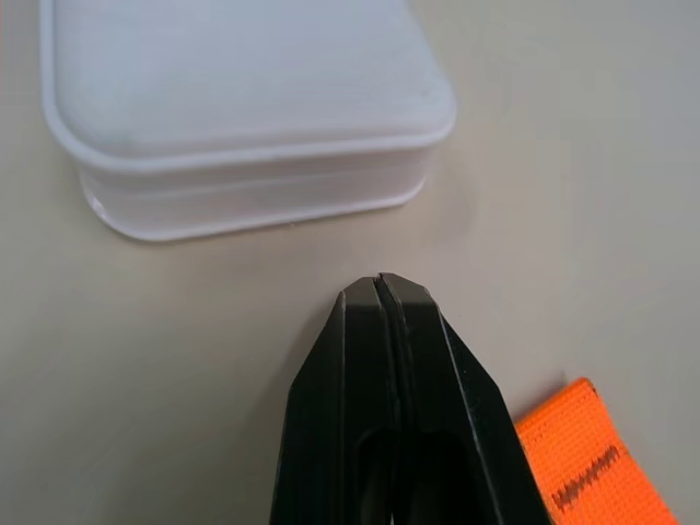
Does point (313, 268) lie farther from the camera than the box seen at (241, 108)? yes
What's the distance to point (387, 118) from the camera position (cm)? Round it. 9 cm
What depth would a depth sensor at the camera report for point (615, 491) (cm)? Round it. 9 cm
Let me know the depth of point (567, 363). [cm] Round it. 11 cm
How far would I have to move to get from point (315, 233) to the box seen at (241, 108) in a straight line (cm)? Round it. 4 cm
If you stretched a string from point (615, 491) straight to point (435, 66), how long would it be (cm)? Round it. 10 cm
